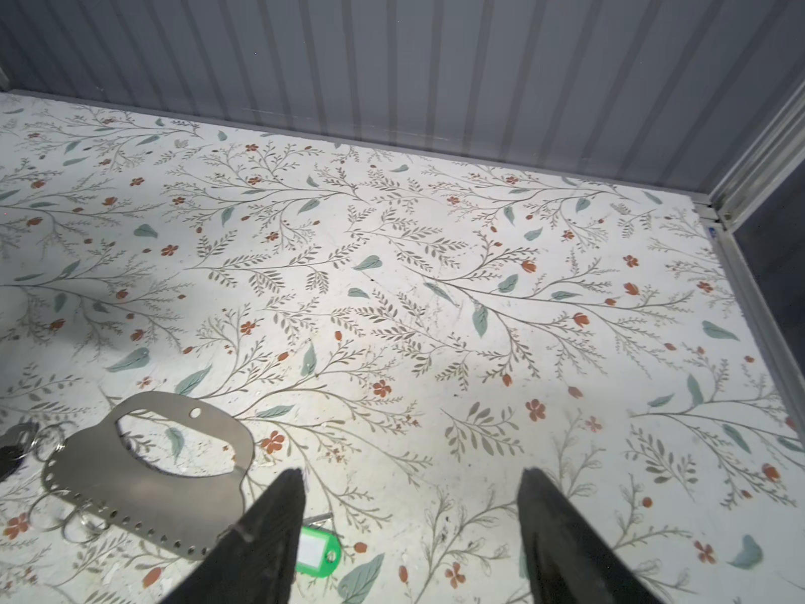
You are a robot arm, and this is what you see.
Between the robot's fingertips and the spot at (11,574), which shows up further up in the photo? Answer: the robot's fingertips
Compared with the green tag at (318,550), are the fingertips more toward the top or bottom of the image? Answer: top
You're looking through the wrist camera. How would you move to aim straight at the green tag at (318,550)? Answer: left: 60 mm, down: 151 mm
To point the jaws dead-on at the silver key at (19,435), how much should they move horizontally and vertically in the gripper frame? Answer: left: 294 mm, down: 117 mm
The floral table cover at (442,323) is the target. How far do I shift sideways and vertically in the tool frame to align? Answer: right: 31 mm, down: 82 mm
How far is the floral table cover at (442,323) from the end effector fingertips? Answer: 233 mm
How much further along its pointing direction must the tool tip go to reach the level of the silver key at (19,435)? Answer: 124 mm
